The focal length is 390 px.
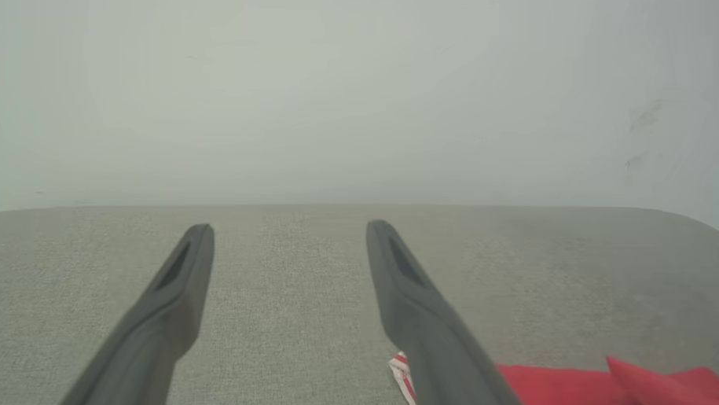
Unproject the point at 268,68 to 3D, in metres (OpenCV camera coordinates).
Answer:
(-0.142, -0.210, 0.589)

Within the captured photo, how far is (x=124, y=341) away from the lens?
0.206ft

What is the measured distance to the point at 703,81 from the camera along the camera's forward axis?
30.98 inches

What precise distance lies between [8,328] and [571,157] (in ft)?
2.912

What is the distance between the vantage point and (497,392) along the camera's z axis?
64 millimetres

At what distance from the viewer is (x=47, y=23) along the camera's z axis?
48.8cm

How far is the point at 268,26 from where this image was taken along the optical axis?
561 mm

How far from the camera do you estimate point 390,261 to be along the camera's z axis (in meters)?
0.090

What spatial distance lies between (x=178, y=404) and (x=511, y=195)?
0.721 meters

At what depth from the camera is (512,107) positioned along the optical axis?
718mm

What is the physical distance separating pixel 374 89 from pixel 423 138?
5.05 inches

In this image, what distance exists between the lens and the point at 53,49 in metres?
0.504

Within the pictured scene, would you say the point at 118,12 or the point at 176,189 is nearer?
the point at 118,12

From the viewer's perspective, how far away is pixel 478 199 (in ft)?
2.608

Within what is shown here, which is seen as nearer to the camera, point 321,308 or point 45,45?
point 321,308

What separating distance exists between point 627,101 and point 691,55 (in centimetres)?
13.5

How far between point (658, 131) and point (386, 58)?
0.583 meters

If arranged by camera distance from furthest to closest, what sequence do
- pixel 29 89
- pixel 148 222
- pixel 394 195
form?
1. pixel 394 195
2. pixel 29 89
3. pixel 148 222

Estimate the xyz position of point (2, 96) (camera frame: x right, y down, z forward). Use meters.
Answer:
(-0.544, -0.164, 0.515)

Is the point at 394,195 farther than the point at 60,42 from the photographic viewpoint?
Yes

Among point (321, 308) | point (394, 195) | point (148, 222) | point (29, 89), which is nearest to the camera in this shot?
point (321, 308)

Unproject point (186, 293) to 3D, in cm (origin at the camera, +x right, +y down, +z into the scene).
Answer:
(-3.6, 1.9, 7.6)

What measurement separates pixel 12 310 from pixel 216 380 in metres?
0.195
